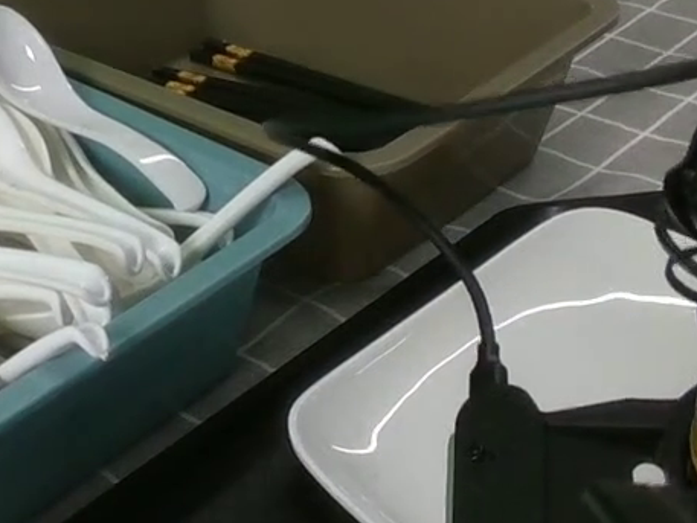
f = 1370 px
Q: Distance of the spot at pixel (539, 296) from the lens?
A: 651 millimetres
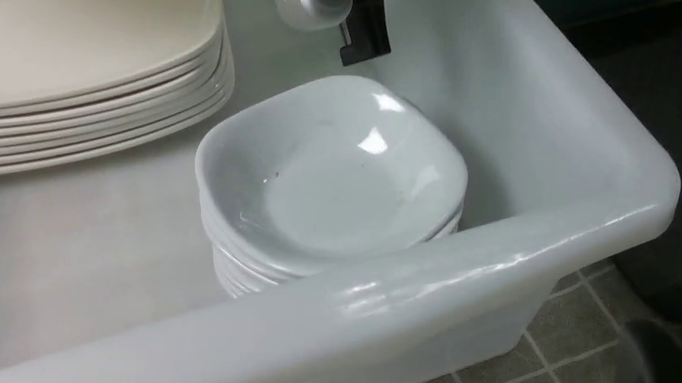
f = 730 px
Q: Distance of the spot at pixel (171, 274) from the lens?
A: 437 millimetres
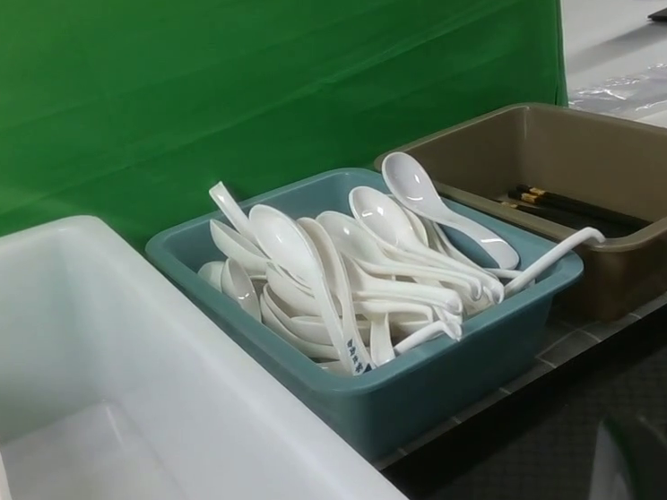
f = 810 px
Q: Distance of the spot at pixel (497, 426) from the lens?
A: 546 millimetres
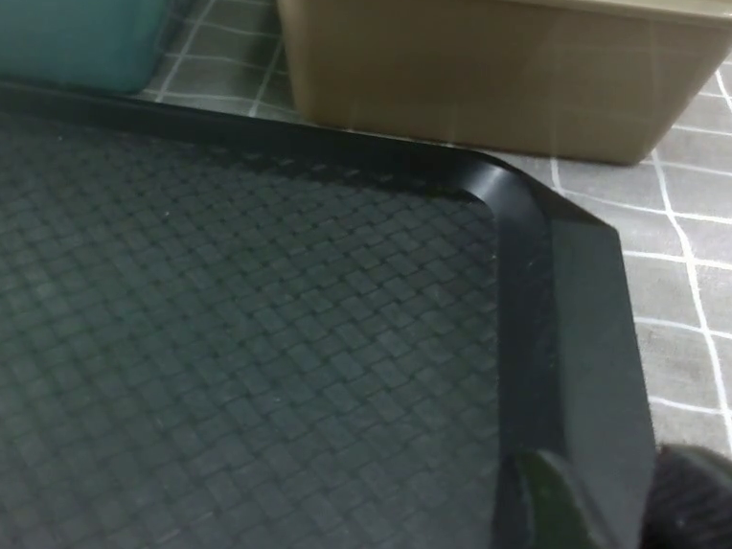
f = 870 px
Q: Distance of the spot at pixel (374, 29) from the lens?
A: 343 millimetres
